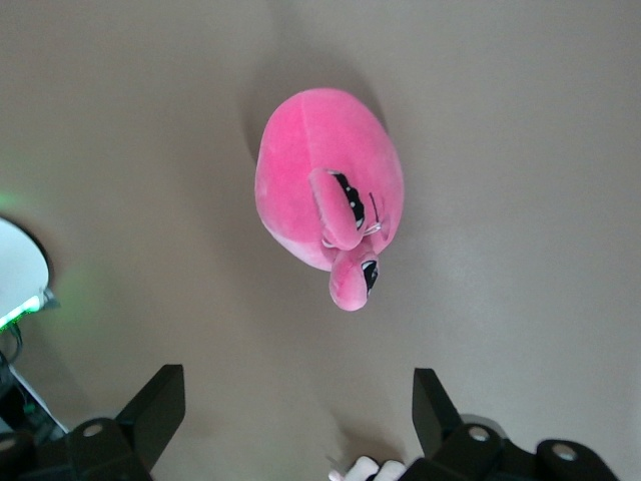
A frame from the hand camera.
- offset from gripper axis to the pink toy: 0.6 in right, 3.6 in up
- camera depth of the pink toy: 11.1 in
